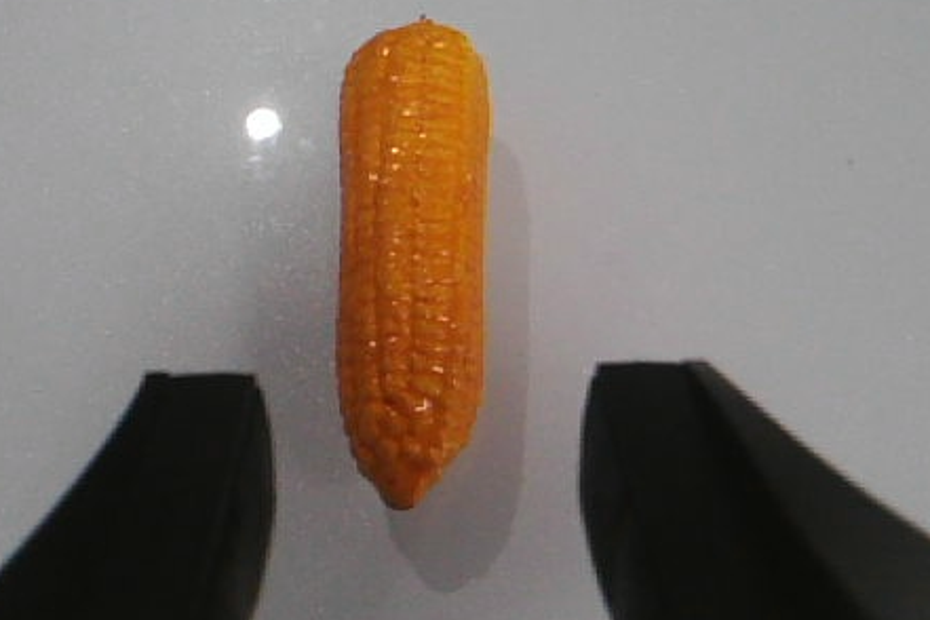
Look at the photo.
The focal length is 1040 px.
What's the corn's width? 3.8 cm.
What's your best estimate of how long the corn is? 13.3 cm.
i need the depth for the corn 28.9 cm.
